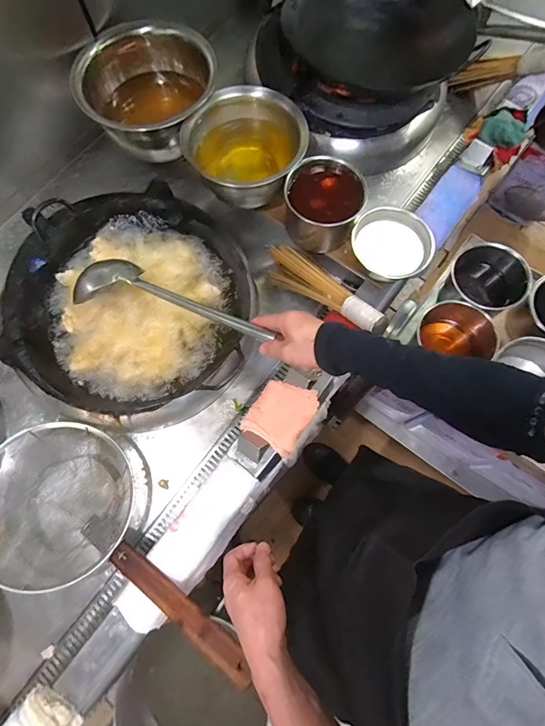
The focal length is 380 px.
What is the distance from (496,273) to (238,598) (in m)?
0.82

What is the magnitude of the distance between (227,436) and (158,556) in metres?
0.26

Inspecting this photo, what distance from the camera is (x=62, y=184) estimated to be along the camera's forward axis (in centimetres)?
95.8

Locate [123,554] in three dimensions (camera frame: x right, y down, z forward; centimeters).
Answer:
(-27.1, 34.9, 68.7)

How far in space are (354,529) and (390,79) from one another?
1.13 m

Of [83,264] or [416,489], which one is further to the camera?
[83,264]

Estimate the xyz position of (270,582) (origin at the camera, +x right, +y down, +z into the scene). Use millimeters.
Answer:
(-3, 287, 492)

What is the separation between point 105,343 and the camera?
729 millimetres

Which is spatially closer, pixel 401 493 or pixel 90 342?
pixel 401 493

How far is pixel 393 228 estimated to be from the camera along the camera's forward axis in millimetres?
806

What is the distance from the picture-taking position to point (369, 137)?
94.1 centimetres

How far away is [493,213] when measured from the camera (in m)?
1.71

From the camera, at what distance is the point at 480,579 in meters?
0.28

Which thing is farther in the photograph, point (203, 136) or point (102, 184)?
point (102, 184)

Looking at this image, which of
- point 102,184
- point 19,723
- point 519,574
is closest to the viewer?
point 519,574

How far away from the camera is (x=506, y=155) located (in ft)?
2.97

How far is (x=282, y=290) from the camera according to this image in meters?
0.89

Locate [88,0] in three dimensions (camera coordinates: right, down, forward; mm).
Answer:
(-437, -858, 893)

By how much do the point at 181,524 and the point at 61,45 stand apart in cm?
107.2

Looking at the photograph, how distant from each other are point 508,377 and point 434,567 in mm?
239

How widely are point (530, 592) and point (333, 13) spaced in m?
1.34

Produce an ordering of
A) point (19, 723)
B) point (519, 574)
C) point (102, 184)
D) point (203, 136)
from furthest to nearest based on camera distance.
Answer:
1. point (102, 184)
2. point (203, 136)
3. point (19, 723)
4. point (519, 574)

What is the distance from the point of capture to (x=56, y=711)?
61.2 cm
